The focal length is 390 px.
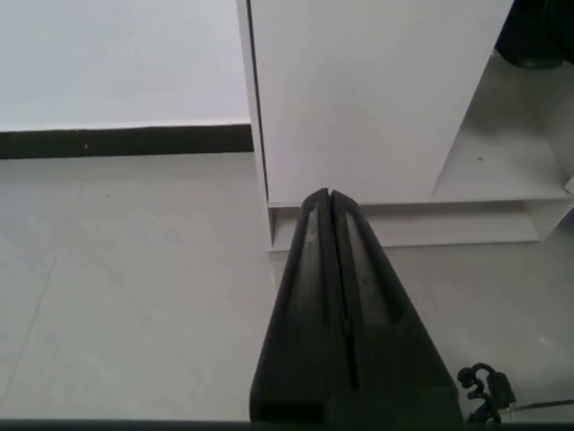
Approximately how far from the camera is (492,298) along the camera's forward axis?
568 mm

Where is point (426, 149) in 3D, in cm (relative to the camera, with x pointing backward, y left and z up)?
(-43.8, -15.6, 7.5)

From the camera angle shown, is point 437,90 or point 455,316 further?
point 455,316

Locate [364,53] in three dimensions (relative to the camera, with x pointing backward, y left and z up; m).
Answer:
(-0.348, -0.068, 0.144)

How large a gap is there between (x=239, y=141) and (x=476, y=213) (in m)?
0.424

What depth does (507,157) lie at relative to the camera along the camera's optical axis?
548 mm

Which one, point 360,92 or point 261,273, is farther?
point 261,273

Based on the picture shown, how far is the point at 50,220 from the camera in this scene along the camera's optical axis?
25.26 inches

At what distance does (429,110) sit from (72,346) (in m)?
0.532

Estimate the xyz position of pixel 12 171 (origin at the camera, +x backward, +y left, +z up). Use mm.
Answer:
(-699, 486, 77)

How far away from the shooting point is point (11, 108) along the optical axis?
64.5 cm

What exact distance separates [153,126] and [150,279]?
0.269 metres

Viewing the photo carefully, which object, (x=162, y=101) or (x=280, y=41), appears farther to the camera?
(x=162, y=101)

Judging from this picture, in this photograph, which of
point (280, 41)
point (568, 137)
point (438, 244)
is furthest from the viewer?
point (438, 244)

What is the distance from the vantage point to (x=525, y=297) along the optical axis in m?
0.569

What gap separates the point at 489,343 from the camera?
52.9 cm

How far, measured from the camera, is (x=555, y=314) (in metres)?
0.553

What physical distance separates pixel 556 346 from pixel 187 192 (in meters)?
0.606

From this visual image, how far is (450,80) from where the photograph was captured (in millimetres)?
372

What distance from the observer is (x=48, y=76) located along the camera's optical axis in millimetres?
605

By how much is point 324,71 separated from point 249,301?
1.113ft

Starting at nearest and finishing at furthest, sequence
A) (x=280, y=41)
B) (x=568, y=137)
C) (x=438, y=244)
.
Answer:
(x=280, y=41)
(x=568, y=137)
(x=438, y=244)

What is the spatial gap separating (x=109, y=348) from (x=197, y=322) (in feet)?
0.389
